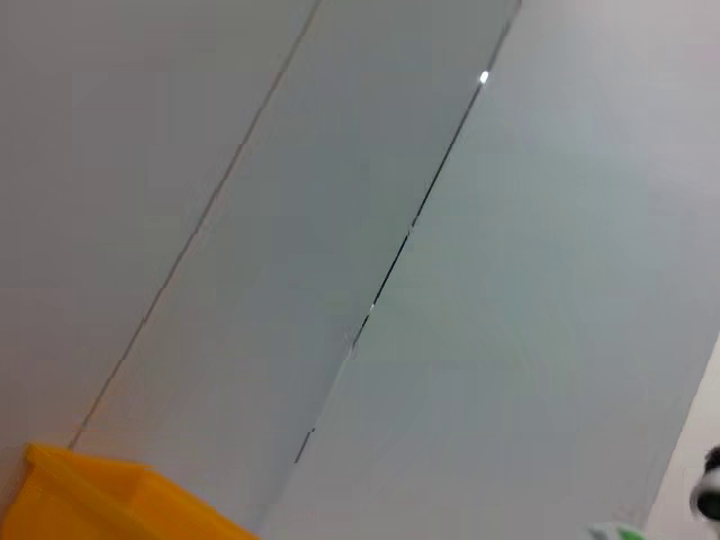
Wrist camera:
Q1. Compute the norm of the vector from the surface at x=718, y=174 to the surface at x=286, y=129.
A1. Around 55.6 cm, point to point.

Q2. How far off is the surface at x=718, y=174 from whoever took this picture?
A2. Roughly 85.0 cm.

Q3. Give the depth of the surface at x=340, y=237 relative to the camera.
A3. 78.4 cm or so.

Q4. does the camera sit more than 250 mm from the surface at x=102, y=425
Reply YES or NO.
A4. YES

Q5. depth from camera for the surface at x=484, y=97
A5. 97.9 cm, roughly.

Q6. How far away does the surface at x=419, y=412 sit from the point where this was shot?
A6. Its depth is about 85.7 cm.

